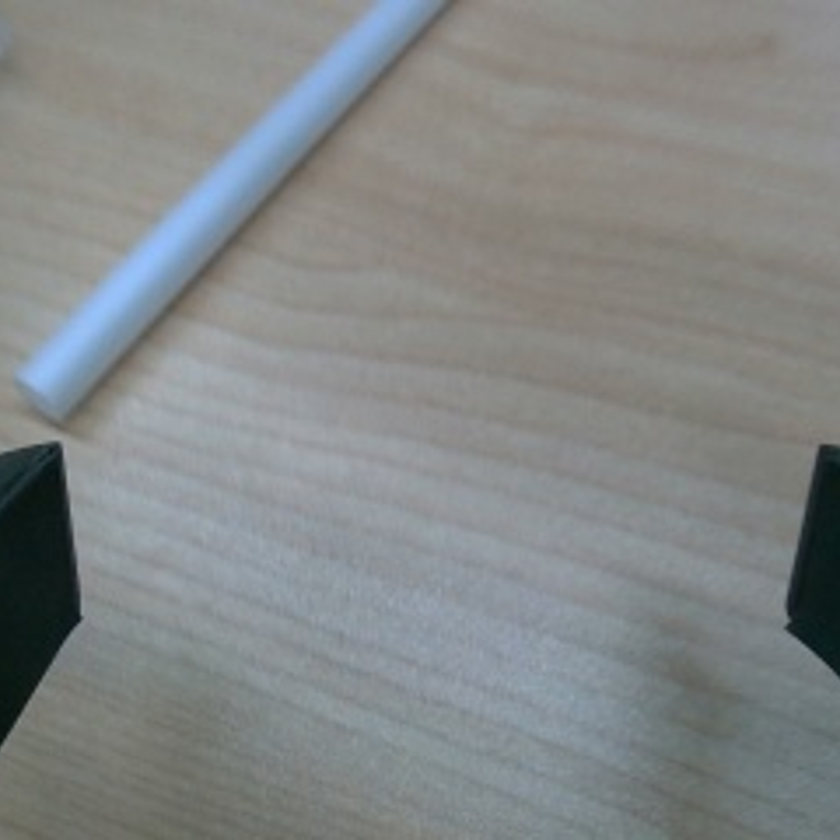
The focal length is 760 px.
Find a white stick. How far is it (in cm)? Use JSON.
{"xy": [61, 372], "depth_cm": 13.4}
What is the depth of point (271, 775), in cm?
11.1
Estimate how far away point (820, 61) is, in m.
0.170
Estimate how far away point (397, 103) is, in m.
0.170
